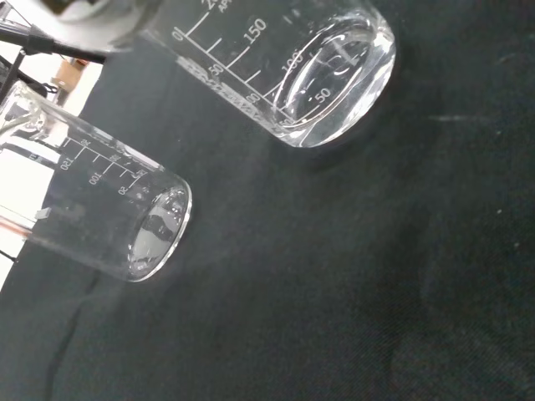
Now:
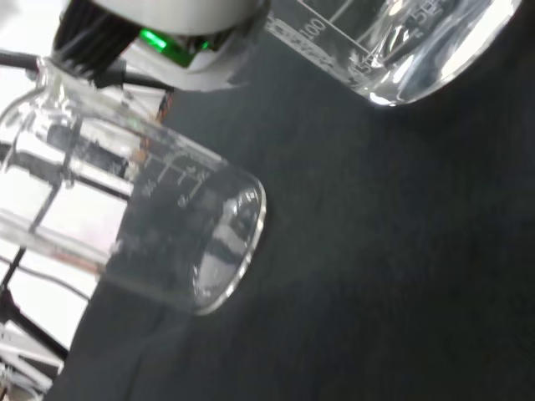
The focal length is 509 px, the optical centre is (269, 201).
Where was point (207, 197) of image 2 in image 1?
[143, 191]
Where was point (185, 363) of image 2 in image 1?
[119, 320]
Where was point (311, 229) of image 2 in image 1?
[225, 226]
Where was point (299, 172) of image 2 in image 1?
[219, 177]
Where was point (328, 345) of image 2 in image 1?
[230, 311]
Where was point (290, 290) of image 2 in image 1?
[206, 270]
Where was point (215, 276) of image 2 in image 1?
[147, 254]
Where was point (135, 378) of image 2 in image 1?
[72, 329]
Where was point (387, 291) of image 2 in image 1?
[270, 279]
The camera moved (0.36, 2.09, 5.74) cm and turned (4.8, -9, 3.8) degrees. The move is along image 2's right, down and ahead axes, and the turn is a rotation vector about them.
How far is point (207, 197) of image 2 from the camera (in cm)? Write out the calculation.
Match in image 1: (143, 191)
Lens distortion: small
With the camera's turn undone = (143, 191) rotated by (-4.8, 9, -3.8) degrees = (226, 239)
Shift in y = 239 - 197 = 42 px
Pixels from centre = 239 - 201 = 38 px
Depth = (focal length · move down - pixels from centre · move ahead) / shift = (509 · 2.09 - 38 · 5.74) / 42 = (1063.81 - 218.12) / 42 = 845.69 / 42 = 20.1 cm
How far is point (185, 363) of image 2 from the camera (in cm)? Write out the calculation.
Match in image 1: (119, 320)
Lens distortion: small
With the camera's turn undone = (119, 320) rotated by (-4.8, 9, -3.8) degrees = (210, 368)
Shift in x = 210 - 185 = 25 px
Pixels from centre = 210 - 269 = -59 px
Depth = (focal length · move right - pixels from centre · move ahead) / shift = (509 · 0.36 - (-59) · 5.74) / 25 = (183.24 - (-338.66)) / 25 = 521.9 / 25 = 20.9 cm
